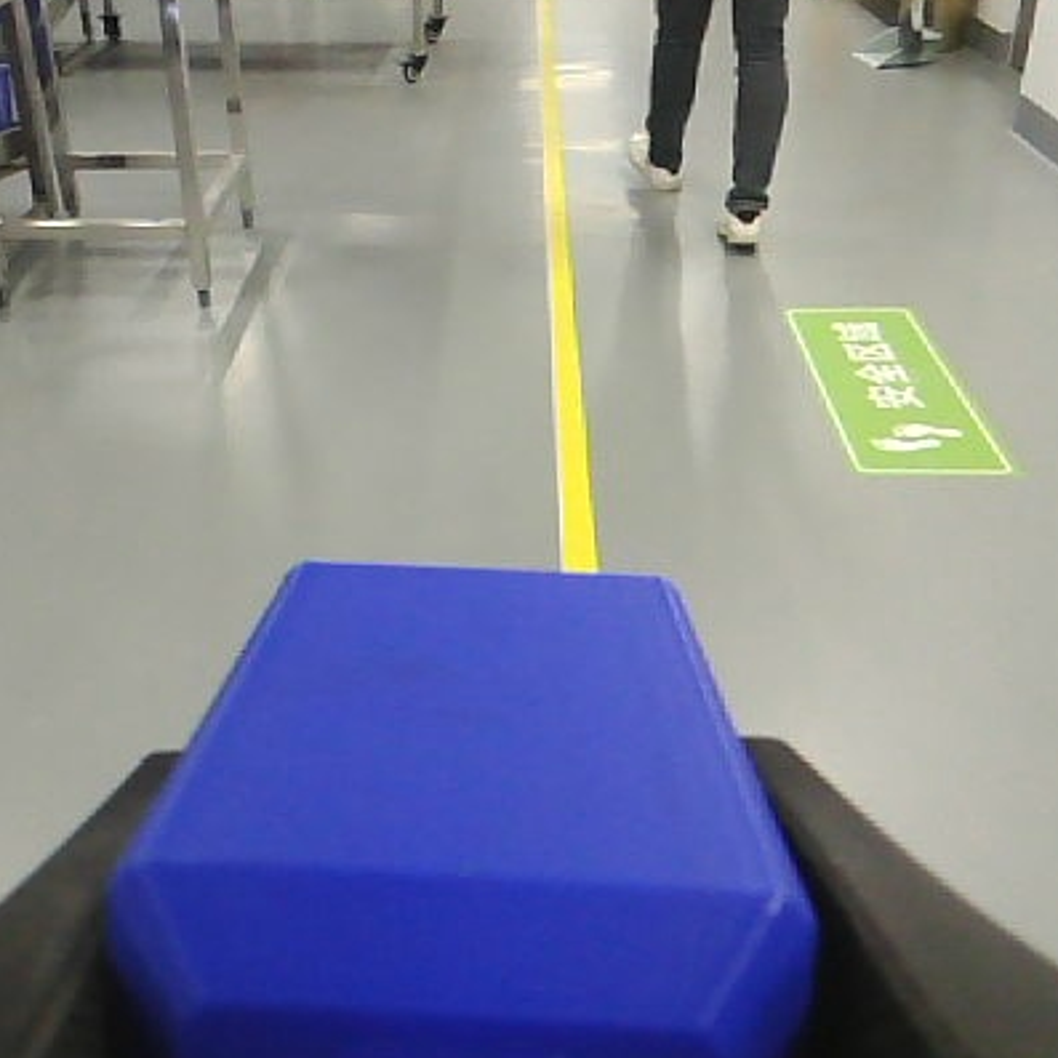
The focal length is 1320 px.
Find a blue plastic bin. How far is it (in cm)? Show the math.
Position in the image: (462, 910)
Opposite edges: (115, 880), (798, 880)
Apparent size = 798 − 115 = 683 px
True size ≈ 4.5 cm
Distance from the camera = focal length × true size ÷ apparent size = 1320 × 4.5 ÷ 683 = 8.7 cm
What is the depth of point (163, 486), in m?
2.243
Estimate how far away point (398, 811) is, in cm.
9.2
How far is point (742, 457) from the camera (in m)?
2.302
